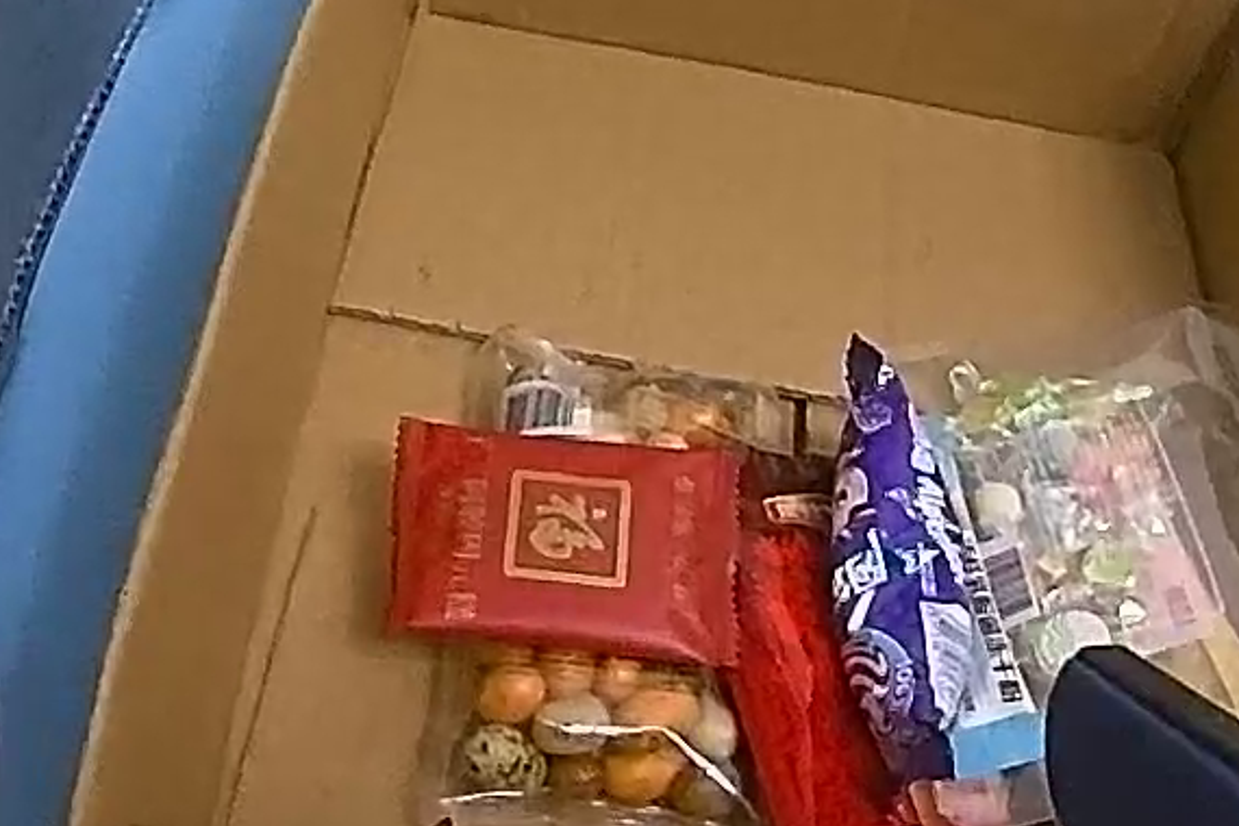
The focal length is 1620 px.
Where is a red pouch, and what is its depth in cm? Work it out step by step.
Pixel: (522, 535)
Endpoints: (394, 527), (732, 559)
Apparent size = sqrt((732 - 394)^2 + (559 - 527)^2) = 340 px
Physical size: about 7.9 cm
Depth = focal length * physical size / apparent size = 1620 * 7.9 / 340 = 37.6 cm
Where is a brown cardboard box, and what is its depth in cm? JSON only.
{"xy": [666, 74], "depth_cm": 52.8}
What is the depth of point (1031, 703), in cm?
35.5
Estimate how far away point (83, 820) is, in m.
0.247
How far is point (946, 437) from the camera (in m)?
0.420
